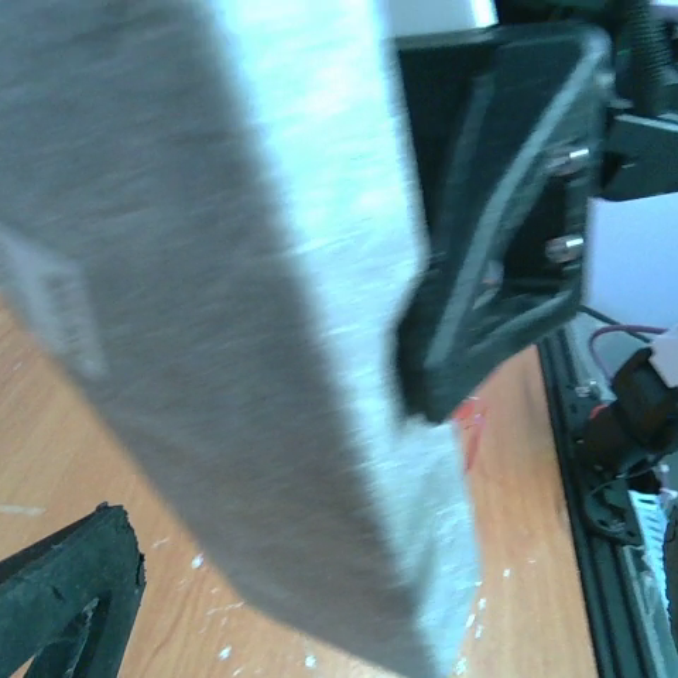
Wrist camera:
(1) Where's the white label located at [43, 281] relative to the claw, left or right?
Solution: left
